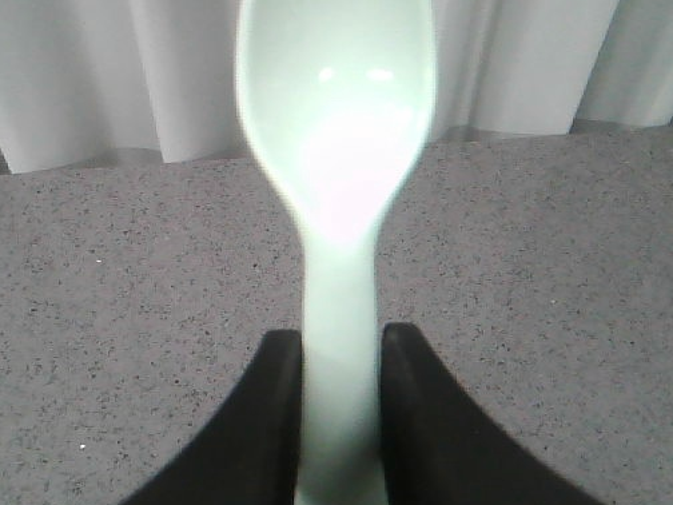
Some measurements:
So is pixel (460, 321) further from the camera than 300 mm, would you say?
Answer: yes
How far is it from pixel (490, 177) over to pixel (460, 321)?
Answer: That's roughly 178 mm.
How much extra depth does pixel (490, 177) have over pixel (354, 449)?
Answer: Looks like 561 mm.
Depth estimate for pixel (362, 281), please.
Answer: Approximately 110 mm.
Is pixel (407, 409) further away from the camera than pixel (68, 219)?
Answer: no
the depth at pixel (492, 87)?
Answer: Its depth is about 698 mm.
